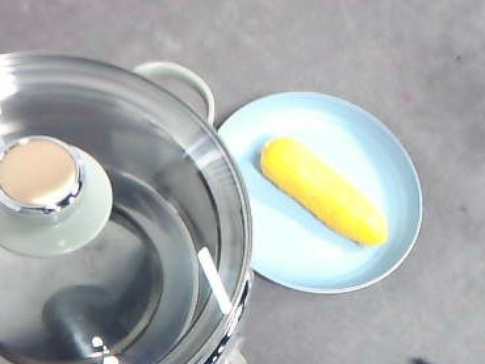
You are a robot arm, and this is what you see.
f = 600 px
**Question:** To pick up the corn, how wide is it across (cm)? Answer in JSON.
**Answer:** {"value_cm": 4.2}

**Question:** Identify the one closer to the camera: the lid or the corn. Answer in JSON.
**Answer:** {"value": "lid"}

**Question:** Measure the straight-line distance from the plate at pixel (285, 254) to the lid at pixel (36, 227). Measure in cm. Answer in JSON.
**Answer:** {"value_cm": 24.6}

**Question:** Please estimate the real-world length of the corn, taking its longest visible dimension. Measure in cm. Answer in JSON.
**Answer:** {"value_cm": 13.5}

